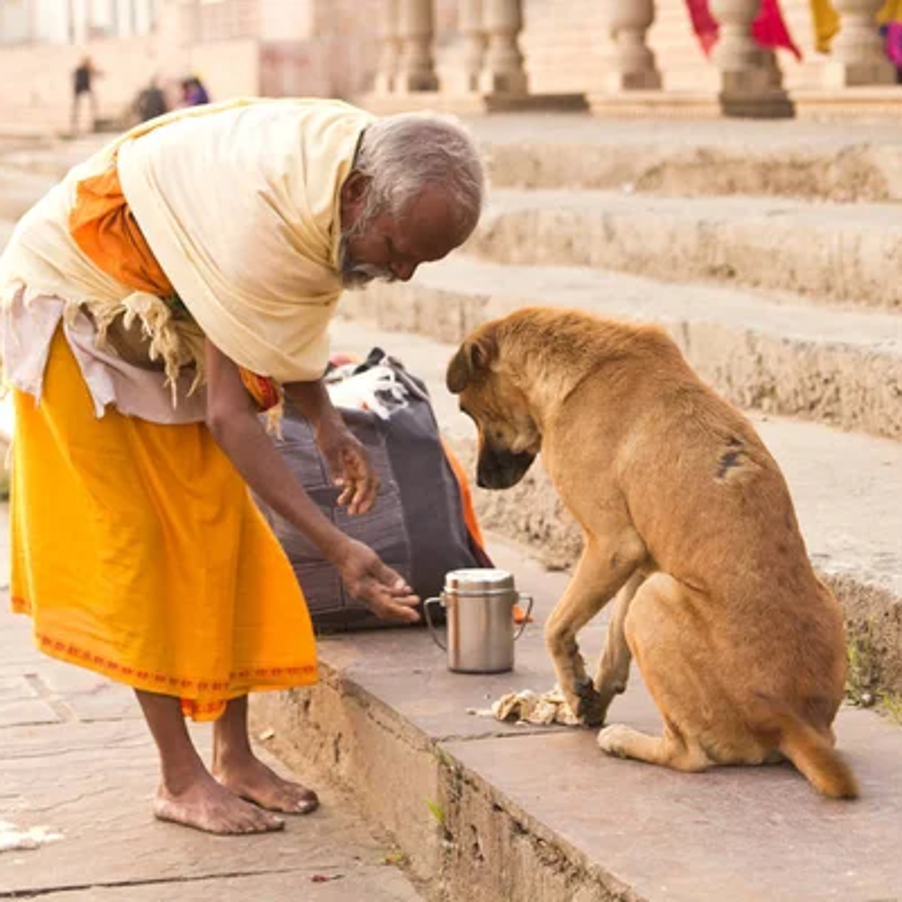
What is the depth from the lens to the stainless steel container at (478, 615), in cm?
453.9
